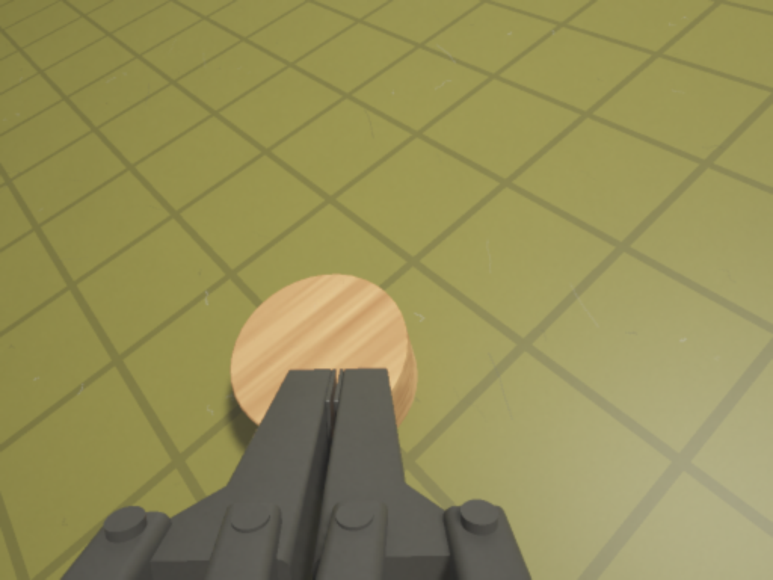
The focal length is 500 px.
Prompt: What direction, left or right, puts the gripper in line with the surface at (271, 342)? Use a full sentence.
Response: To reach the surface at (271, 342), the hand has to go left.

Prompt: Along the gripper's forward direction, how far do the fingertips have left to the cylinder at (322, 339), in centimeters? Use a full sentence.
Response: The gripper's remaining advance to be level with the cylinder at (322, 339) is 4.7 cm.

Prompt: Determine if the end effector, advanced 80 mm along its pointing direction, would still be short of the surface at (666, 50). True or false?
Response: true

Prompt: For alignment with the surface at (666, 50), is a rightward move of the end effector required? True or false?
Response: true

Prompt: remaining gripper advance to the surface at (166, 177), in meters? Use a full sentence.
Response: The approach-axis offset between the TCP and the surface at (166, 177) is 0.168 m.

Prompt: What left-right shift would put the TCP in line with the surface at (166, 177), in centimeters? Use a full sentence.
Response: The lateral move that lines the hand up with the surface at (166, 177) is 10.2 cm left.

